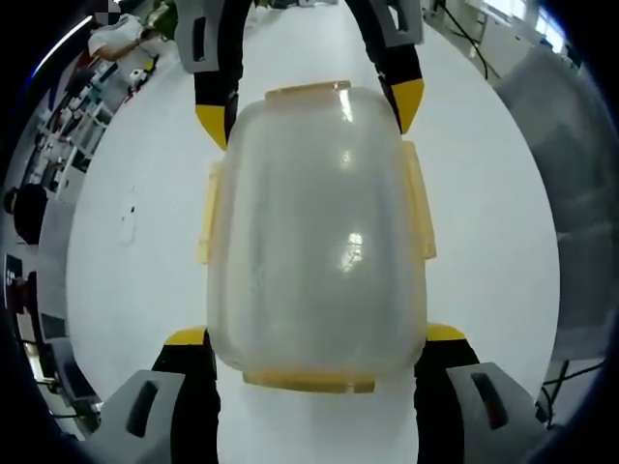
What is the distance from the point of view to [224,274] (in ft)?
0.30

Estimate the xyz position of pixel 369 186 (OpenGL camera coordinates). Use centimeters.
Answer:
(2.6, 2.2, -9.3)

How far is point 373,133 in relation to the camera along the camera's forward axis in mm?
100

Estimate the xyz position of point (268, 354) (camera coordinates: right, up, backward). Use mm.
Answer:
(-21, -54, -78)

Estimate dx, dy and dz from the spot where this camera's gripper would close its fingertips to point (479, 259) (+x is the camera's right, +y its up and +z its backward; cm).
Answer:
(14.8, 2.7, -1.2)

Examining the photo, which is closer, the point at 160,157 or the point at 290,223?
the point at 290,223

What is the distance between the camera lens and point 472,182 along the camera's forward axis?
15.3 centimetres

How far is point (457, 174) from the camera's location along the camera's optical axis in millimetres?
158

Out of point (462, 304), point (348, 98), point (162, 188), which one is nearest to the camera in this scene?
point (348, 98)

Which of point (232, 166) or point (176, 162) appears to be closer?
point (232, 166)

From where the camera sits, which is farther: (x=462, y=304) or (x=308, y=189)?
(x=462, y=304)

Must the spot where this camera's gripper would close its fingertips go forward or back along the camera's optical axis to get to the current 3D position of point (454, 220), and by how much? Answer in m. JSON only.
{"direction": "forward", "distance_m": 0.025}

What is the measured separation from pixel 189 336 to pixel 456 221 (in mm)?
206

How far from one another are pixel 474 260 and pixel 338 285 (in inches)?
5.52

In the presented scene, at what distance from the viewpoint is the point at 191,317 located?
164 mm

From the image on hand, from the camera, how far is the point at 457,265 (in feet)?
0.46

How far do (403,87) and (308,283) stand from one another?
0.12m

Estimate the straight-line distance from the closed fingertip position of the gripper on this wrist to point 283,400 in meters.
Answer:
0.10

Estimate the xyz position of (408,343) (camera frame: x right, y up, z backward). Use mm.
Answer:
(40, -47, -72)

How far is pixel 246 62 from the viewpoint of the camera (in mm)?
265

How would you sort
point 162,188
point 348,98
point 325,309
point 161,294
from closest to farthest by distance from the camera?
point 325,309 < point 348,98 < point 161,294 < point 162,188

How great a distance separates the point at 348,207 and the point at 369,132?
47mm

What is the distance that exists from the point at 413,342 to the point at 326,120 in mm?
123

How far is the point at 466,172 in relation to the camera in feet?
0.51

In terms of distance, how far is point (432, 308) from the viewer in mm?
135

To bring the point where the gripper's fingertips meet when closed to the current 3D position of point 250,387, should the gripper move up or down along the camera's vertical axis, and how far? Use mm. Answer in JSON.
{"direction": "down", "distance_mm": 89}

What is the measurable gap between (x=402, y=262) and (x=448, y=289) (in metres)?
0.10
